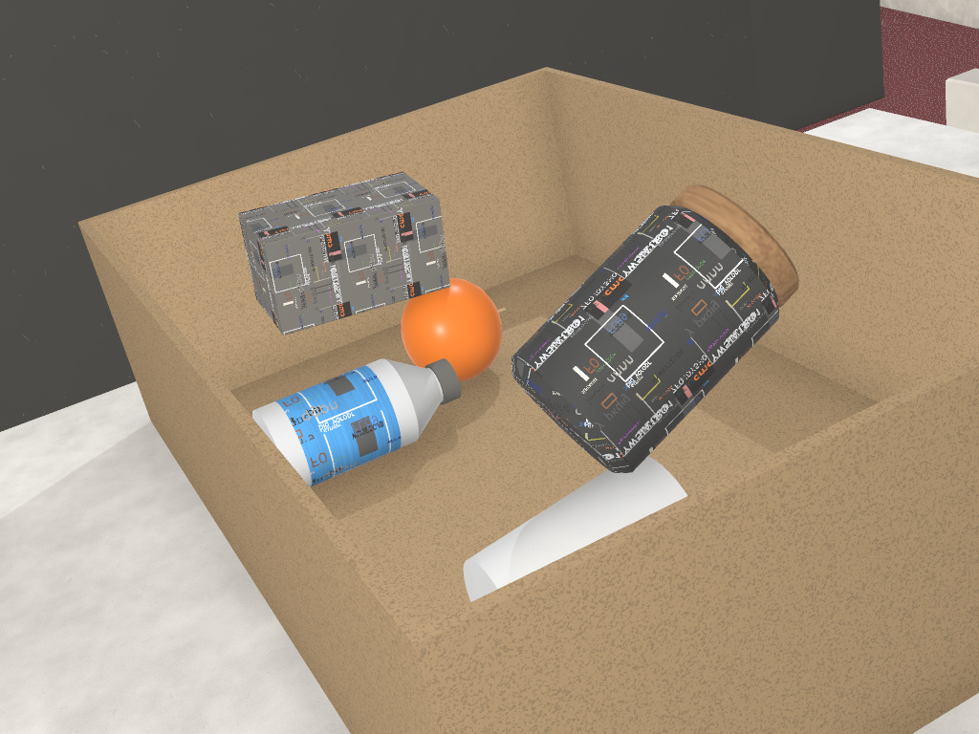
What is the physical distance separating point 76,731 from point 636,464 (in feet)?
1.095

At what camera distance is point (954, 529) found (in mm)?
518

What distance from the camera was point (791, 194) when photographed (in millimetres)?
793

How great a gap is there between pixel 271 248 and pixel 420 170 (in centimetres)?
21.9

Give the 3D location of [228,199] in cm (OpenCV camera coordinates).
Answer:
(-19.8, -12.7, 94.0)

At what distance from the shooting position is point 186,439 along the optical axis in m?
0.791

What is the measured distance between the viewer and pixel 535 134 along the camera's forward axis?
1044 millimetres

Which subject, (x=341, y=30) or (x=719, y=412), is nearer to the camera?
(x=719, y=412)

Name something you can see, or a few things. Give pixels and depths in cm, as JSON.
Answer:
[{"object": "box", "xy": [345, 250], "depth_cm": 84.7}]

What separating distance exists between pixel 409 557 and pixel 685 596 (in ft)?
1.017

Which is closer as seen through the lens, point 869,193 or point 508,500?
point 869,193

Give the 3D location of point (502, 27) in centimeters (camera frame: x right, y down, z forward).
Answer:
(1.4, -36.1, 131.5)

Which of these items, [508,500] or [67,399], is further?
[67,399]

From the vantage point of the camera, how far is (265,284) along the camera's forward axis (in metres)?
0.858

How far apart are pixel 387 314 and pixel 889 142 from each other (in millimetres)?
533

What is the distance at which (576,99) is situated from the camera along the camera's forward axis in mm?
997

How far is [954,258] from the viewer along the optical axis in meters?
0.683

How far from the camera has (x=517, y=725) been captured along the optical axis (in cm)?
43.9
